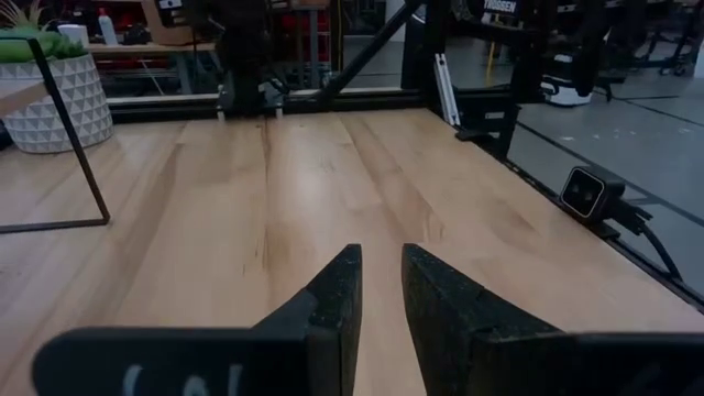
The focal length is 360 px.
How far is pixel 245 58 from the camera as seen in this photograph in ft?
2.056

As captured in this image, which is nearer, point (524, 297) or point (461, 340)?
point (461, 340)

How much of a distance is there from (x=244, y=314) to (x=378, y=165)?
0.297 metres

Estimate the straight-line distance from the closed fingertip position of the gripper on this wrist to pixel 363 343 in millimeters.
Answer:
163

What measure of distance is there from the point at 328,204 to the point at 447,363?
1.139ft

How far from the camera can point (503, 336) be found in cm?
5.7

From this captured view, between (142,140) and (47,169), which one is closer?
(47,169)

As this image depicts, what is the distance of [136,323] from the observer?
26.1 cm

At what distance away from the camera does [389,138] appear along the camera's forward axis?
605 millimetres

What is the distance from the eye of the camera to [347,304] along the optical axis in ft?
0.225

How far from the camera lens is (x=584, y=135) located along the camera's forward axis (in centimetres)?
308.4

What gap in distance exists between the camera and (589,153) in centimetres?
275.3

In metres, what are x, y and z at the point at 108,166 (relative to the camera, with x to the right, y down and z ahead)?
(-0.340, -0.048, 0.487)

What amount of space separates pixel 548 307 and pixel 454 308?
0.869ft

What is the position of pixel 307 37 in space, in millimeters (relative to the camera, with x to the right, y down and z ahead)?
(-451, -1555, 3374)

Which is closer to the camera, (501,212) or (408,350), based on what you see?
(408,350)

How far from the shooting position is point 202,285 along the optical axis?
296 mm

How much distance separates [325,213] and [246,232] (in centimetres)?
8.6

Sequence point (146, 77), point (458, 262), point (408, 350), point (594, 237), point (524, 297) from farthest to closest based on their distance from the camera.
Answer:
point (146, 77)
point (594, 237)
point (458, 262)
point (524, 297)
point (408, 350)

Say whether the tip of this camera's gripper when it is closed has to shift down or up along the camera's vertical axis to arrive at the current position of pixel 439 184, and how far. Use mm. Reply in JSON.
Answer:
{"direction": "up", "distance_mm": 41}

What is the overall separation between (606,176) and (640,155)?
309.6 centimetres

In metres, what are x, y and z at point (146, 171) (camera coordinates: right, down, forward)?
(-0.280, -0.041, 0.476)

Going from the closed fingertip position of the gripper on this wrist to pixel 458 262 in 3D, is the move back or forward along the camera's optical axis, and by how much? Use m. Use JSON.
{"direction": "forward", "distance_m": 0.221}

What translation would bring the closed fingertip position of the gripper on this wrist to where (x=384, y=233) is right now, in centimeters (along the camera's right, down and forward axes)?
(2.0, 1.4, 25.6)

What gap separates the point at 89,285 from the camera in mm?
293

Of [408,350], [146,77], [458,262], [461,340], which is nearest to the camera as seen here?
[461,340]

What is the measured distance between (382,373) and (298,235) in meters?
0.168
